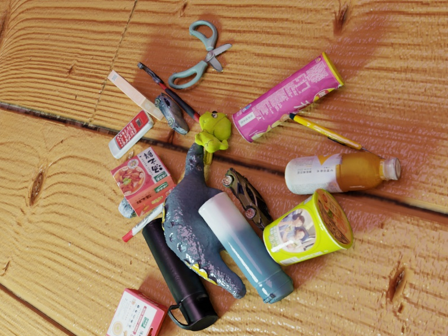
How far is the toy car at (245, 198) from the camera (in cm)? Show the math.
Opposite edges: (227, 169), (267, 225)
Physical span parallel to the image plane ~ 13.1 cm
Span in the image = sqrt((267 - 227)**2 + (225 - 169)**2) = 69 px
Focal length ~ 520 px
Depth = focal length * physical span / span in the image = 520 * 13.1 / 69 = 98.7 cm
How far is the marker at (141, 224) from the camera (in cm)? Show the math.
Opposite edges: (123, 241), (163, 205)
Physical span parallel to the image plane ~ 12.2 cm
Span in the image = sqrt((163 - 123)**2 + (241 - 205)**2) = 54 px
Depth = focal length * physical span / span in the image = 520 * 12.2 / 54 = 117.5 cm
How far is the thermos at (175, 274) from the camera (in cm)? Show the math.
Opposite edges: (151, 221), (200, 330)
Physical span parallel to the image plane ~ 24.2 cm
Span in the image = sqrt((200 - 151)**2 + (330 - 221)**2) = 120 px
Depth = focal length * physical span / span in the image = 520 * 24.2 / 120 = 104.9 cm
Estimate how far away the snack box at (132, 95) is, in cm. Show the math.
Opposite edges: (109, 73), (163, 118)
Physical span parallel to the image plane ~ 17.0 cm
Span in the image = sqrt((163 - 109)**2 + (118 - 73)**2) = 70 px
Depth = focal length * physical span / span in the image = 520 * 17.0 / 70 = 126.3 cm
